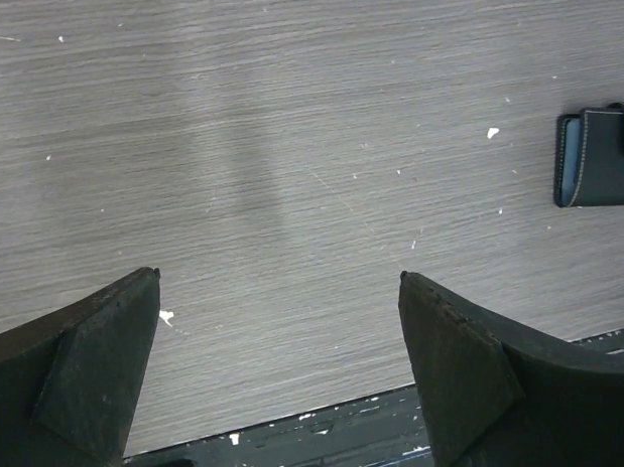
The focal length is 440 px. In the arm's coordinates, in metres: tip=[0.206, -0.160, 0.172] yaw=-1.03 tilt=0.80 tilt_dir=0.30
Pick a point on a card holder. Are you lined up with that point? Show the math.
Card holder: at (622, 142)
Where the gripper would land if lowered vertically: (228, 231)
Offset right in the image ≈ 0.306 m
Offset up in the image ≈ 0.066 m
Image right, in the arm's axes = (cos(yaw), sin(yaw)) = (cos(-1.03), sin(-1.03)) = (0.515, -0.857)
Image up, in the arm's axes = (-sin(yaw), cos(yaw)) = (0.857, 0.515)
Move = offset right · image right + offset up · image up = 0.306 · (0.515, -0.857) + 0.066 · (0.857, 0.515) = (0.214, -0.228) m
Goal = tip + move = (0.206, -0.160) + (0.214, -0.228) = (0.420, -0.388) m
Length of the move = √(0.214² + (-0.228)²) = 0.313 m
Lined up (within 0.02 m)? 0.313 ≥ 0.02, so no
